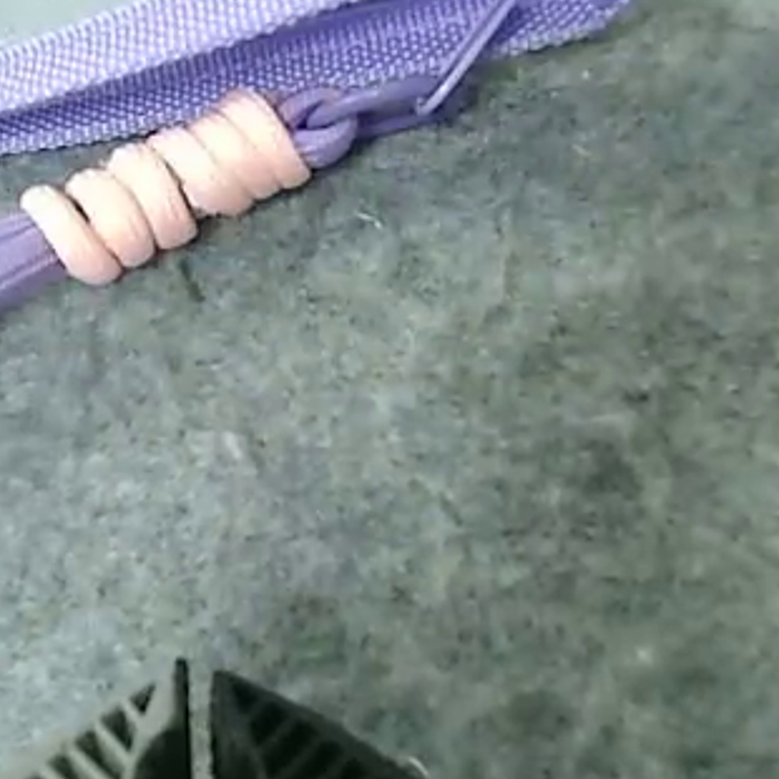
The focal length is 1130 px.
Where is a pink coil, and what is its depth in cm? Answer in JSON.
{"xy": [174, 177], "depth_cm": 16.3}
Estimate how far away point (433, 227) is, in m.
0.17
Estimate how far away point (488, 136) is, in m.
0.17
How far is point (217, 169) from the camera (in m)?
0.16
